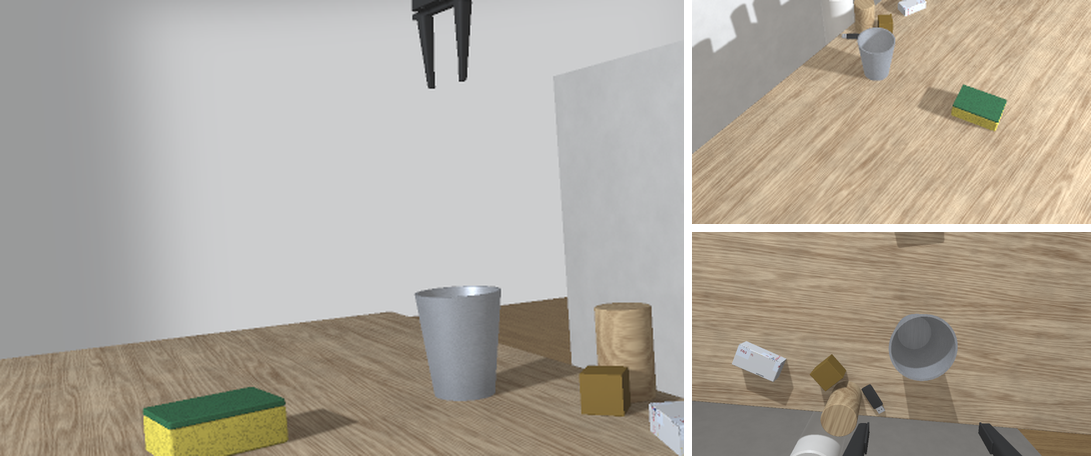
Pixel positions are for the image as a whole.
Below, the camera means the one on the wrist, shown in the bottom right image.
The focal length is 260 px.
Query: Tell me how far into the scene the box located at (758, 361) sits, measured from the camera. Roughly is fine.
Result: 16 in.
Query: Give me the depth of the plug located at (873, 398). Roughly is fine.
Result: 17 in.
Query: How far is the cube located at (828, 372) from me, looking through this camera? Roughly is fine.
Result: 16 in.
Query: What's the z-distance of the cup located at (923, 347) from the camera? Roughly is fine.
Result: 17 in.
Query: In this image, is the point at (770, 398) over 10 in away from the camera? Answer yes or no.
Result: Yes.
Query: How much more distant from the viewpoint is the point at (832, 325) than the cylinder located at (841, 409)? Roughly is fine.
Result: 2 in.
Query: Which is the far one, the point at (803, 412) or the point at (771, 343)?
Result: The point at (803, 412).
